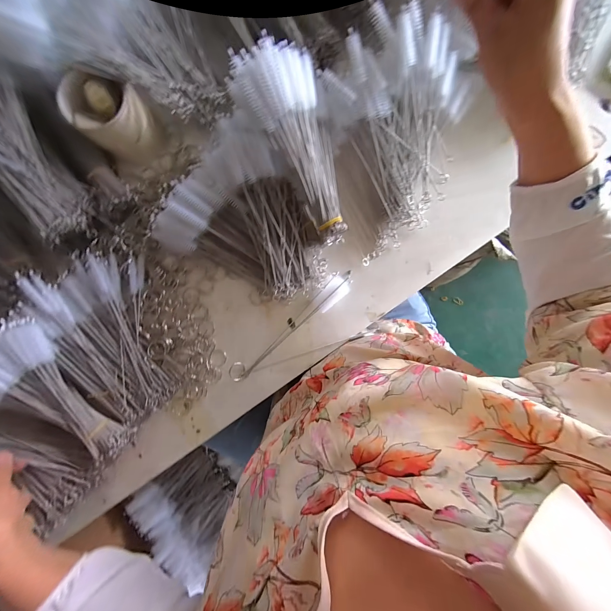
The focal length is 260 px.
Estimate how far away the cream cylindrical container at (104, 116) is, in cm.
33.2
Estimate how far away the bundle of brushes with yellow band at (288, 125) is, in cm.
32.0
